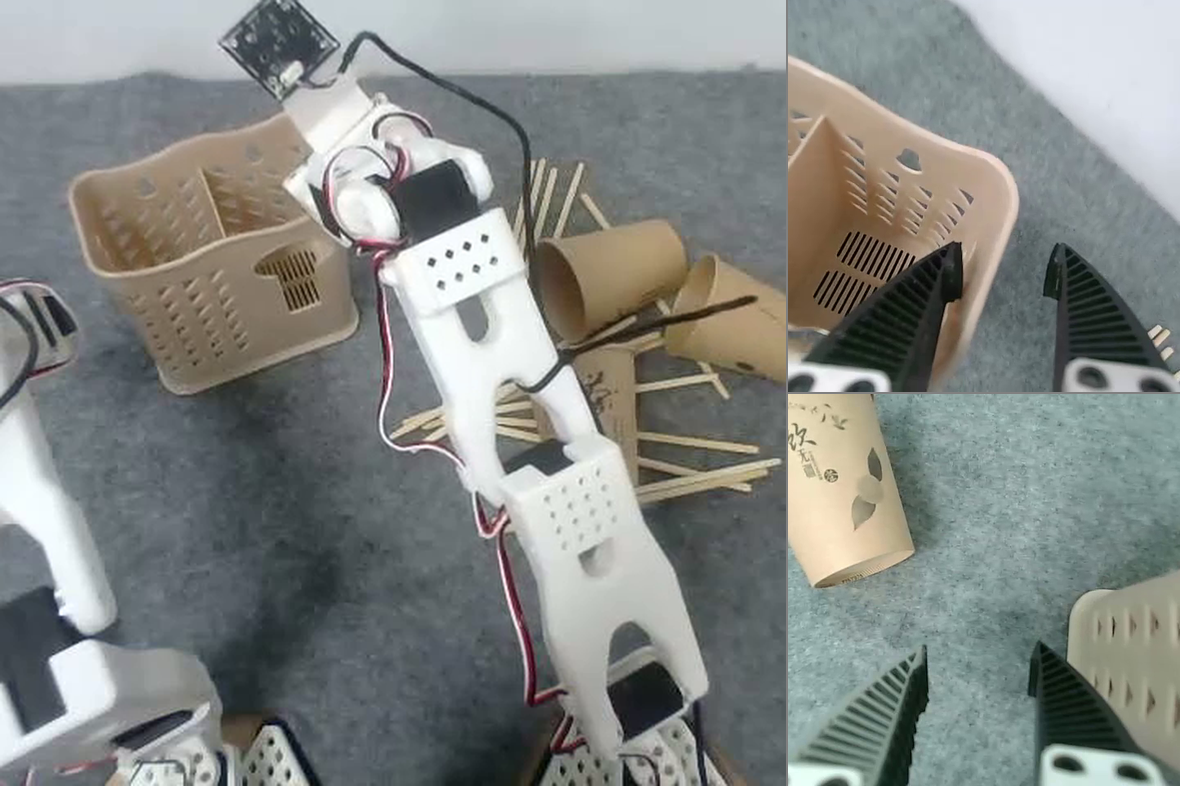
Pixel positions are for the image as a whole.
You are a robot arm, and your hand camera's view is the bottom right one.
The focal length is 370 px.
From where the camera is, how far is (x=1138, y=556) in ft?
0.773

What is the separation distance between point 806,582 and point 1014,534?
0.121 m

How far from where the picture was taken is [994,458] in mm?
218

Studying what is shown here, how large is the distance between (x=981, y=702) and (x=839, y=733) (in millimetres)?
141

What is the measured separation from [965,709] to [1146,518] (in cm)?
16.0

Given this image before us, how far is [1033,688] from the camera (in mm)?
118

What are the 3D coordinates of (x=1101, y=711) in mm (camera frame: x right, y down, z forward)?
(27, 28, 89)

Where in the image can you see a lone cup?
[817,483]

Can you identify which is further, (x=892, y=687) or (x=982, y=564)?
(x=982, y=564)

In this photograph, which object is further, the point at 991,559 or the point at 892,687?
the point at 991,559

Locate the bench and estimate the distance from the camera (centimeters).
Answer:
(989, 557), 21.7 centimeters

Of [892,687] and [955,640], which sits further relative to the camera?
[955,640]

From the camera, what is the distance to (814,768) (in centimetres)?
7.3

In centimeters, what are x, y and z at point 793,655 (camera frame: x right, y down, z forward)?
(-10.6, 3.6, 20.0)

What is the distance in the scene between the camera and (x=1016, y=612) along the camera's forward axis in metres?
0.222

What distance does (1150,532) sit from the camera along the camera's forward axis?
23.7cm

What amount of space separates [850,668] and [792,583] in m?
0.057

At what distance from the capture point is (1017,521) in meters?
0.220

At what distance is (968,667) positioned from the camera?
217 millimetres
